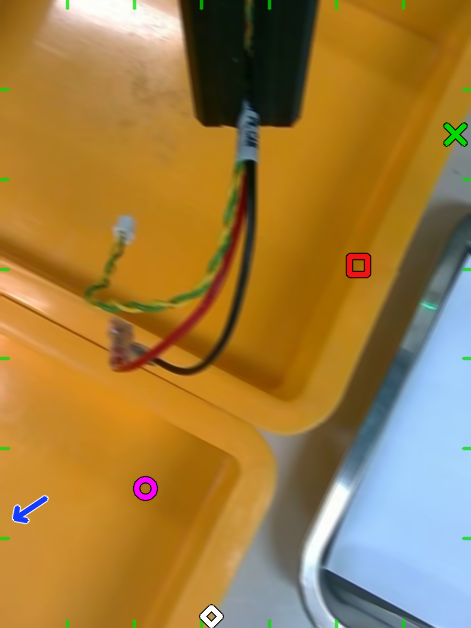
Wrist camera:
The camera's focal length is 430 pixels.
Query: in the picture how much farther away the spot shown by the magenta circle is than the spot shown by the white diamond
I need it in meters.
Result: It's 0.068 m farther away.
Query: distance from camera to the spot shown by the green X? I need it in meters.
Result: Roughly 0.212 m from the viewpoint.
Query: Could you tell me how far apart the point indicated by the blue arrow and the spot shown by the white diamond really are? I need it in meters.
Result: ~0.129 m
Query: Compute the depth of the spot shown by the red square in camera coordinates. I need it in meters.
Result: About 0.203 m from the camera.
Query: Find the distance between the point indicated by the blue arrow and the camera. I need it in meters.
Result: 0.237 m, roughly.
